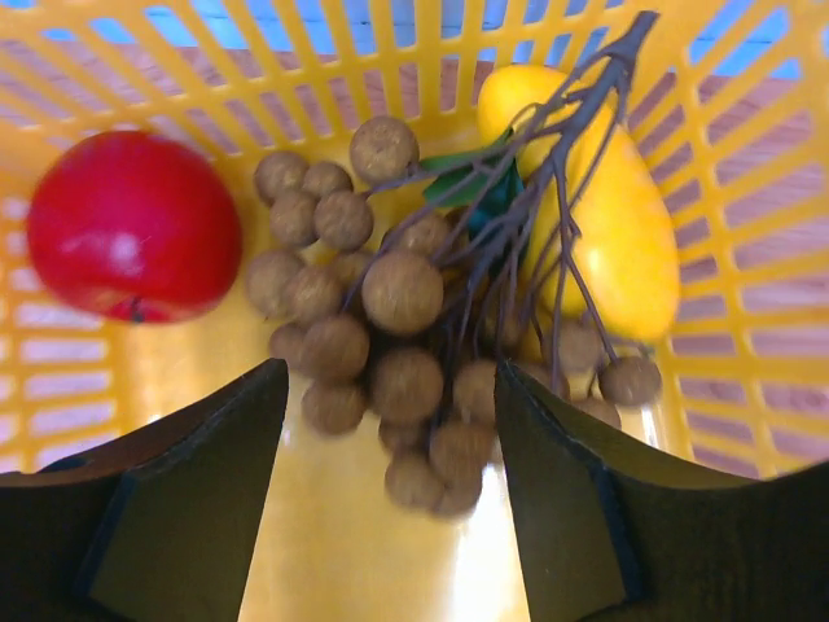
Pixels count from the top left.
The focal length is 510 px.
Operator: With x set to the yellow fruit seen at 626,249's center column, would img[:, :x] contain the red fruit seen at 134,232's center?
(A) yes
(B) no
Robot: A
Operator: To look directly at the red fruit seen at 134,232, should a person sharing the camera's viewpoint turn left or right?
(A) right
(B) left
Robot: B
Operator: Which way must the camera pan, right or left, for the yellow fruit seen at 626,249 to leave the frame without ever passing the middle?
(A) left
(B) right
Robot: A
